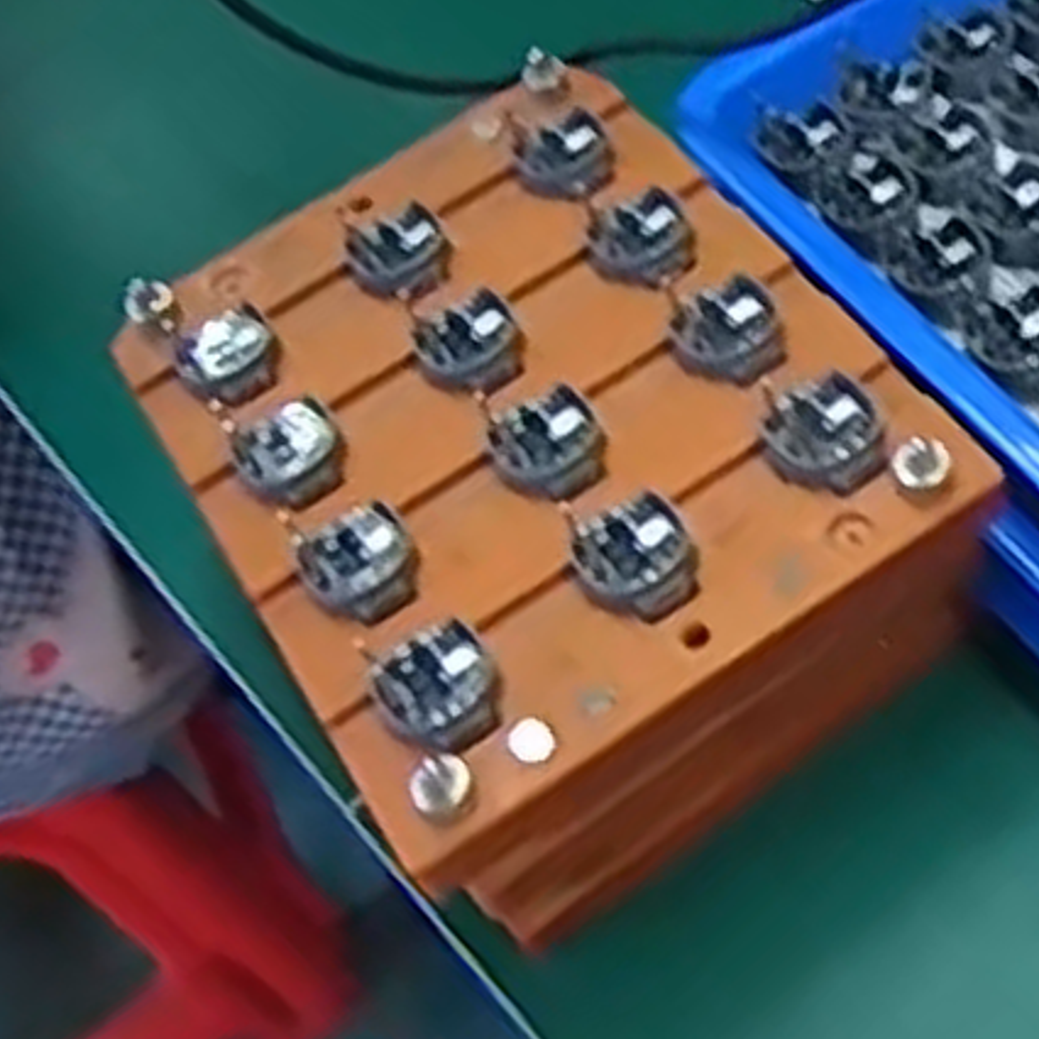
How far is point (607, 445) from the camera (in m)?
0.400
